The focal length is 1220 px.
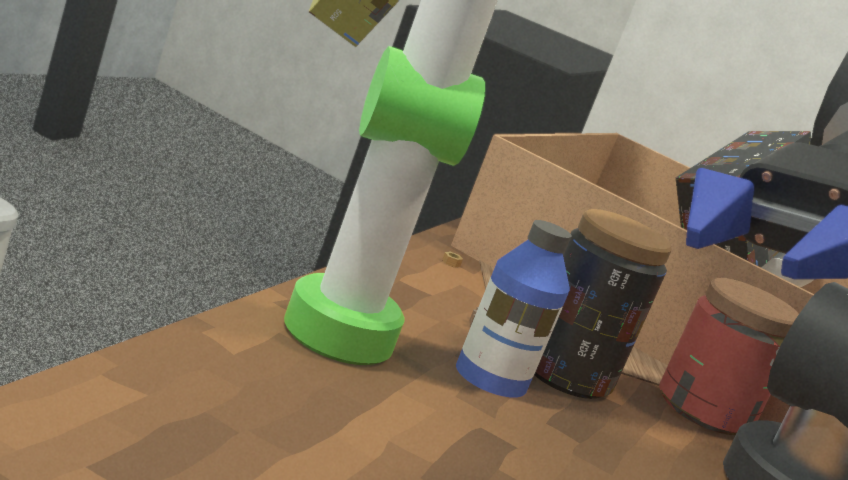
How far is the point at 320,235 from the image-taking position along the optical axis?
12.287ft

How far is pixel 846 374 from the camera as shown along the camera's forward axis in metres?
0.854

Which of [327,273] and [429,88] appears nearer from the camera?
[429,88]

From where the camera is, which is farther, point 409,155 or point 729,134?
point 729,134

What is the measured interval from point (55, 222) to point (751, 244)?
2.359 metres

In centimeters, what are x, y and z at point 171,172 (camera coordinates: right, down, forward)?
(-78.7, -21.0, 380.3)

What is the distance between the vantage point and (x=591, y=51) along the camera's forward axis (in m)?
3.218

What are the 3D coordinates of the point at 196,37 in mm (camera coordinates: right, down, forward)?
(-866, -771, 4646)

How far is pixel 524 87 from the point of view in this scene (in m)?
2.733

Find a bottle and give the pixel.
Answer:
(517, 313)

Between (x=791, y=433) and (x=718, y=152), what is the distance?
377 millimetres

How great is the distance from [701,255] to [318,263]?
1998 mm

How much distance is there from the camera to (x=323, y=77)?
4364mm

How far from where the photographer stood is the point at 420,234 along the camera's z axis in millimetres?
1214

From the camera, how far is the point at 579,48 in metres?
3.186

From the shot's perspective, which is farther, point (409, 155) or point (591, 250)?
point (591, 250)

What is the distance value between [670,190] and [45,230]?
6.781 ft

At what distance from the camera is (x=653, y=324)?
43.64 inches
